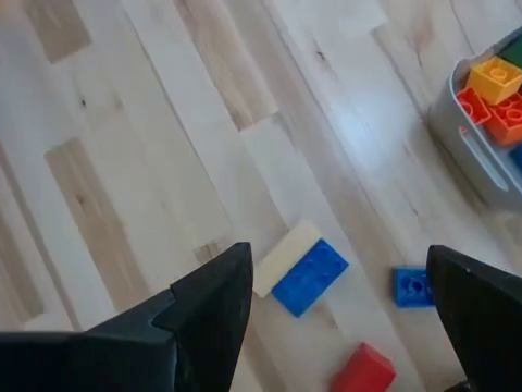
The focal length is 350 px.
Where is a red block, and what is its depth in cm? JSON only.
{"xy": [361, 368], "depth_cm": 28.7}
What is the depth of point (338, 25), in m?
0.334
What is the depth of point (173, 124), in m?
0.334
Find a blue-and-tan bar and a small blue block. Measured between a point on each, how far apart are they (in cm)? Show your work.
Blue-and-tan bar: at (303, 270), depth ≈ 30.3 cm
Small blue block: at (413, 285), depth ≈ 30.0 cm
Gap across the image ≈ 9.4 cm
Depth gap = 30.3 − 30.0 = 0.3 cm
Distance = √(gap across the image² + depth gap²) = √(9.4² + 0.3²) = 9.4 cm
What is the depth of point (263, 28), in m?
0.337
